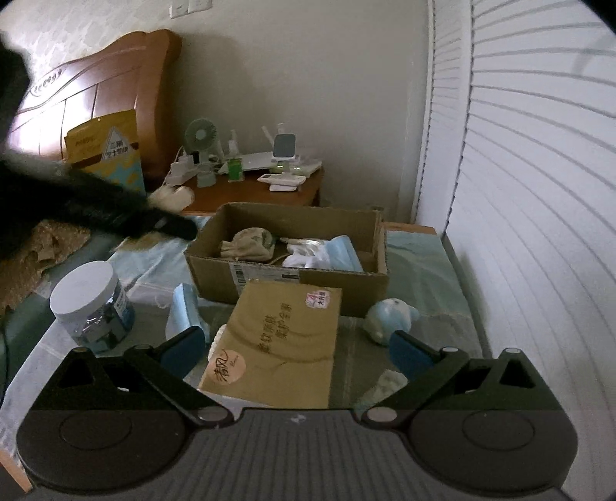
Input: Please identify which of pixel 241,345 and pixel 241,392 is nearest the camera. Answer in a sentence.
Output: Looking at pixel 241,345 and pixel 241,392, what sits nearer the lens is pixel 241,392.
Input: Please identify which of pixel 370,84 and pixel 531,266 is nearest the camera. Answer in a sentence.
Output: Looking at pixel 370,84 and pixel 531,266, what sits nearer the lens is pixel 531,266.
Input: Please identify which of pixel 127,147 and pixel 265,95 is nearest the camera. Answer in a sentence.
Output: Looking at pixel 127,147 and pixel 265,95, what sits nearer the lens is pixel 127,147.
